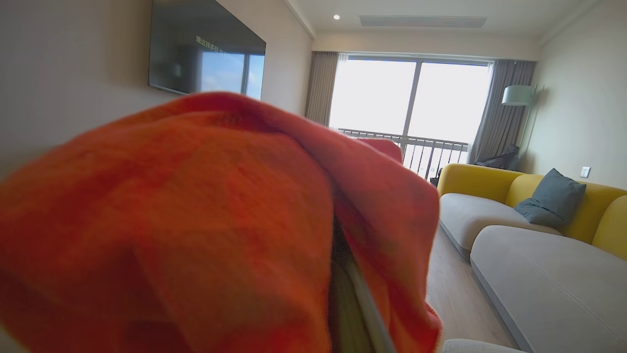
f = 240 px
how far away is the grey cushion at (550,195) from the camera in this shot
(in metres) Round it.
1.47 m.
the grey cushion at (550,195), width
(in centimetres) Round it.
33 cm.
